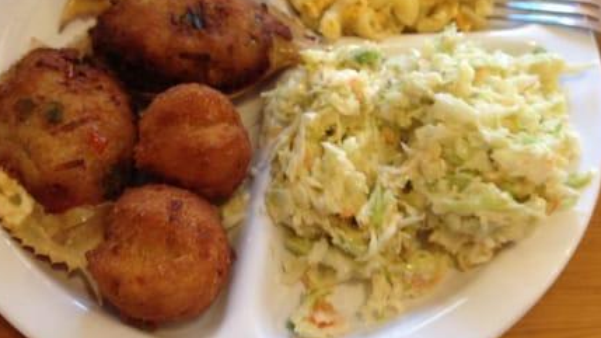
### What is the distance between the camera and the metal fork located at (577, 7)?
464 millimetres

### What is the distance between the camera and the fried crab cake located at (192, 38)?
426 millimetres

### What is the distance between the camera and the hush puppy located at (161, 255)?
368 millimetres

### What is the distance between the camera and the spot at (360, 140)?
407 millimetres

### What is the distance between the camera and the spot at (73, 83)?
406 millimetres

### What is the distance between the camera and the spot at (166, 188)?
387 millimetres

